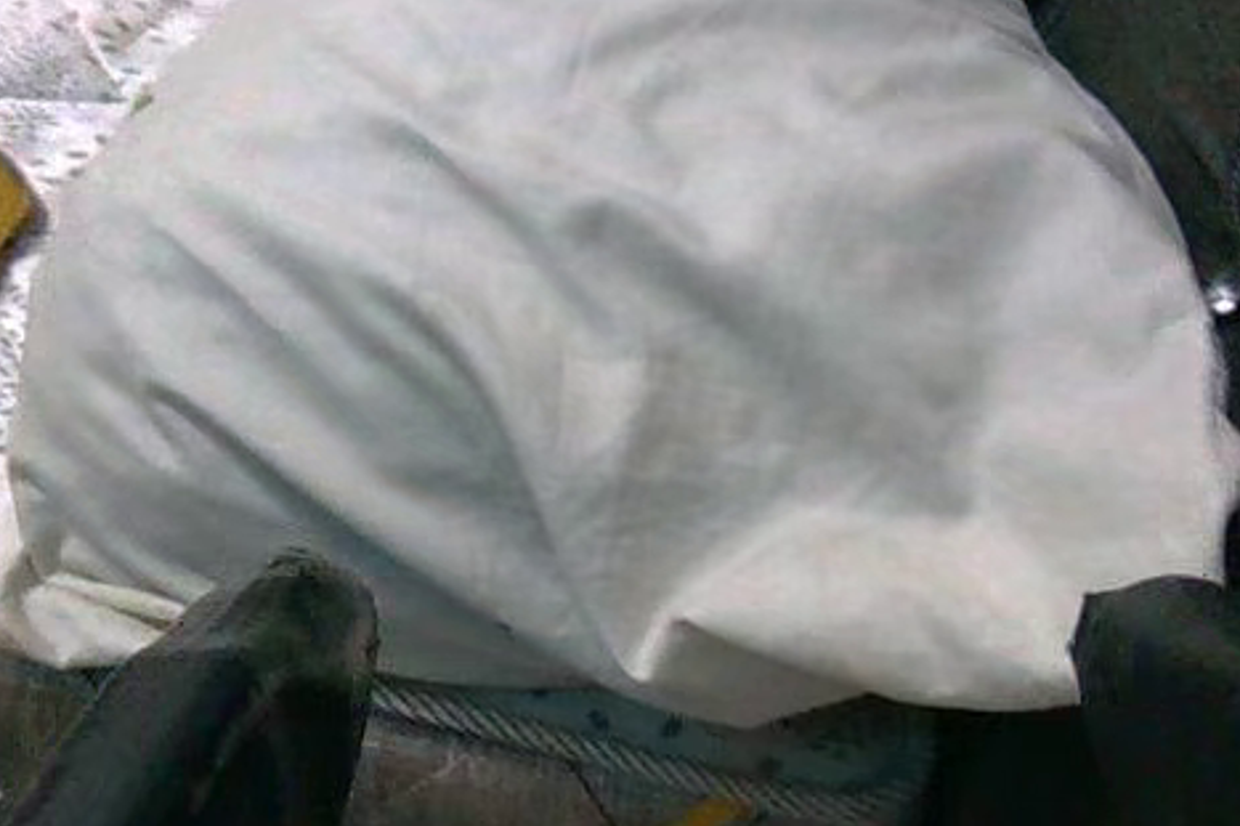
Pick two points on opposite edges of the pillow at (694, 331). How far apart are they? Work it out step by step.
Actual span ≈ 29.9 cm
Edges: (30, 331), (1209, 331)
Apparent span = 1209 − 30 = 1179 px
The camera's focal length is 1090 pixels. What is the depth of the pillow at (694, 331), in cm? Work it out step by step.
Distance from the camera = focal length × actual span / apparent span = 1090 × 29.9 / 1179 = 27.6 cm
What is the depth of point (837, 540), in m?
0.247
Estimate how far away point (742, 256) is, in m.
0.252
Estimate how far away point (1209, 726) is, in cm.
8.0
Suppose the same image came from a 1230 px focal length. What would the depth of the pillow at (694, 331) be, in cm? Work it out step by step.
Distance from the camera = focal length × actual span / apparent span = 1230 × 29.9 / 1179 = 31.2 cm
